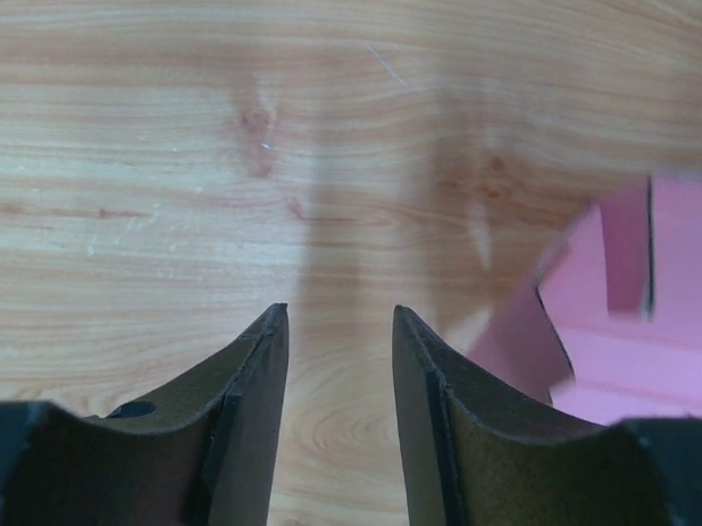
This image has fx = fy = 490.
Query: Can you tell me the distance from the gripper's fingers to the paper box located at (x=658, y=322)? No need to be exact. Reply in plain English.
Result: Right now, the paper box is 130 mm from the gripper tips.
